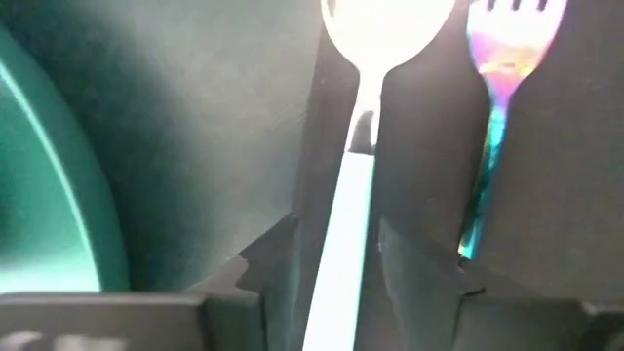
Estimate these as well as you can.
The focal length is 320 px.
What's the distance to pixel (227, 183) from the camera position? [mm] 124 millimeters
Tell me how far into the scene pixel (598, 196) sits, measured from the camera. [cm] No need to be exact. 9 centimeters
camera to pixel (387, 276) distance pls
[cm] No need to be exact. 9 centimeters
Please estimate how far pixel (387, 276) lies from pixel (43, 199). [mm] 155 millimeters
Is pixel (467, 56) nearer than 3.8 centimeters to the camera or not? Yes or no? no
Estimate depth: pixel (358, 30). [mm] 99 millimeters
